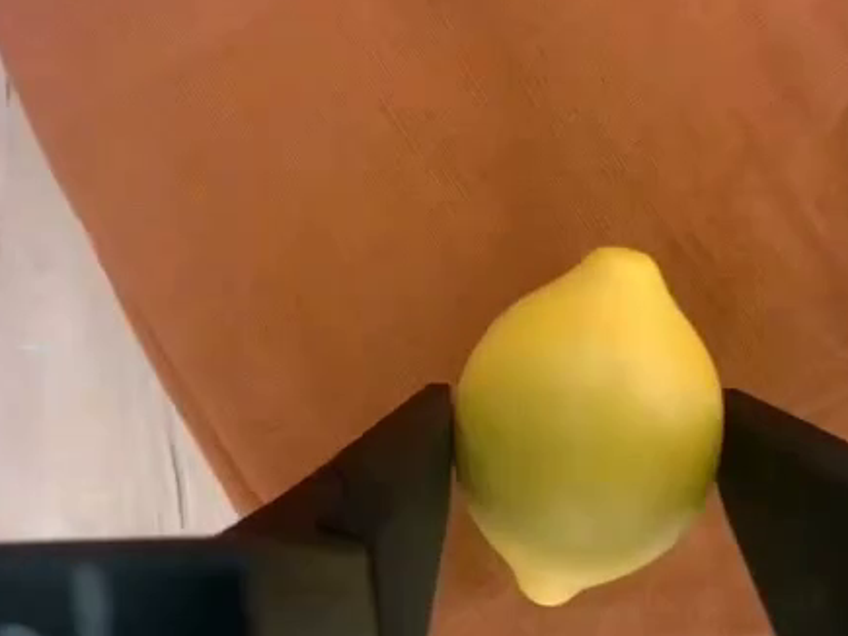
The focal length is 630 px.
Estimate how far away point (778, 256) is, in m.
0.12
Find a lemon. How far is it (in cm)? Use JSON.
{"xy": [587, 420], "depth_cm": 8.9}
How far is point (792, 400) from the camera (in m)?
0.12
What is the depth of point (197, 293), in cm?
12.6
